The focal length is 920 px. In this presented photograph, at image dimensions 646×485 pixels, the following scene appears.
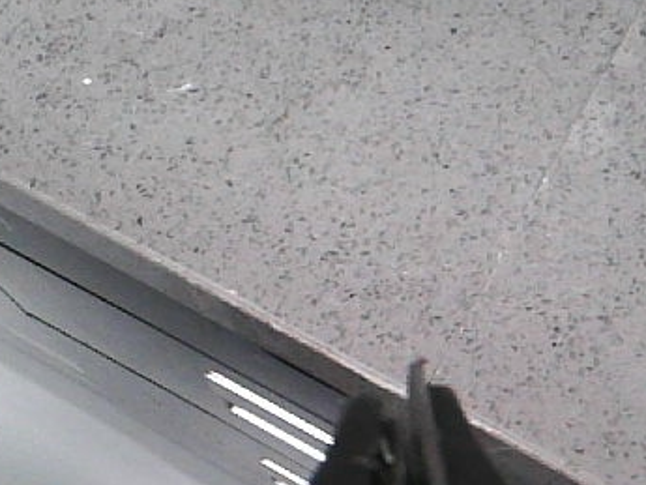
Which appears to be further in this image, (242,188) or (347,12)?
(347,12)

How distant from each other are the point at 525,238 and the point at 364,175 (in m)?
0.064

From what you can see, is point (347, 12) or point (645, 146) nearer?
point (645, 146)

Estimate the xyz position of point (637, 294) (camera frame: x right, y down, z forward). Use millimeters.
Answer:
(109, 18, 315)

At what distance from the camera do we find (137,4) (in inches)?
15.25

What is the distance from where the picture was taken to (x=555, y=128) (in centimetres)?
34.7

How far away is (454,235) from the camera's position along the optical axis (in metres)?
0.331

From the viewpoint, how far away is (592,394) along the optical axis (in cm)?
30.2

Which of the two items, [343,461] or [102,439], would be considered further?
[102,439]

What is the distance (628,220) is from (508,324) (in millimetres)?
61

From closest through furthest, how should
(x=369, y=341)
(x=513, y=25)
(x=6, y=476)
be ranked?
(x=369, y=341) < (x=513, y=25) < (x=6, y=476)

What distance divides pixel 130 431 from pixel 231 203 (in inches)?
36.58

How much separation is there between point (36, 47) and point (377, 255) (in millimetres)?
167

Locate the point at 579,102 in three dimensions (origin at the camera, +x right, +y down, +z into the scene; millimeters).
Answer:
(99, -54, 351)

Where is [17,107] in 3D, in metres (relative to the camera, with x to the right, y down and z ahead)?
(-0.119, -0.053, 0.369)

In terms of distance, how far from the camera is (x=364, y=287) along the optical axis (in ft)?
1.064

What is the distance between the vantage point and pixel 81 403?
1234 mm

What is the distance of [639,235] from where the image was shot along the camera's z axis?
0.325 m

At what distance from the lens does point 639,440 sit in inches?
11.57

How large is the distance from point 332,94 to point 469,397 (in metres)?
0.131

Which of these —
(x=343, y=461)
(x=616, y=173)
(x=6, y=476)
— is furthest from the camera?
(x=6, y=476)

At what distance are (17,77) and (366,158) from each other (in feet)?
0.472

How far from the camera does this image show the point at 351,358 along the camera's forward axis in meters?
0.314
